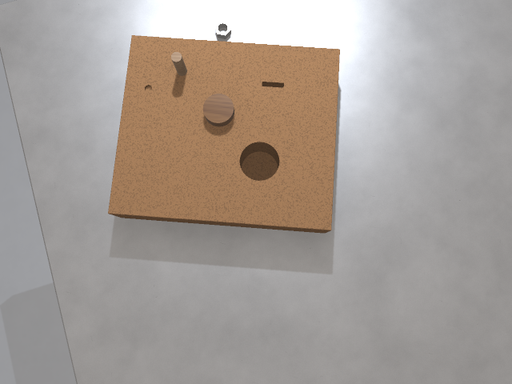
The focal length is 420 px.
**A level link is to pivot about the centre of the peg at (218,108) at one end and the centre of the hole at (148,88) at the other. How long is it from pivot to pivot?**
Around 7.5 centimeters

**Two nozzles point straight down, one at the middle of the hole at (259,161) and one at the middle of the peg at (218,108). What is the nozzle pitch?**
Around 6.3 centimeters

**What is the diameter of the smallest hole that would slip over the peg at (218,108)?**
Around 2.9 centimeters

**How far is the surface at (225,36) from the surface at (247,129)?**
Around 12.5 centimeters

